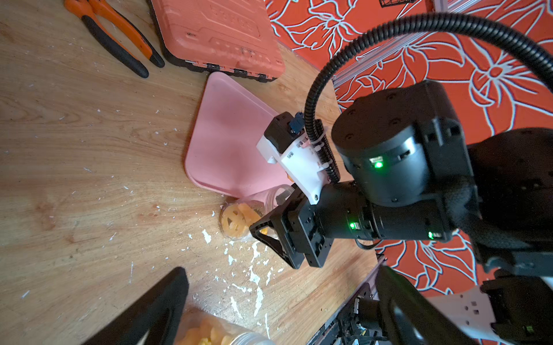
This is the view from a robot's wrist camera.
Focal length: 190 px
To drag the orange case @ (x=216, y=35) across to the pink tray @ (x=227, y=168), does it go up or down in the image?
down

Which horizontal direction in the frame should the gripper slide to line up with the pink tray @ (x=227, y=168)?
left

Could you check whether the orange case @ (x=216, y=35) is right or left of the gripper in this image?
left

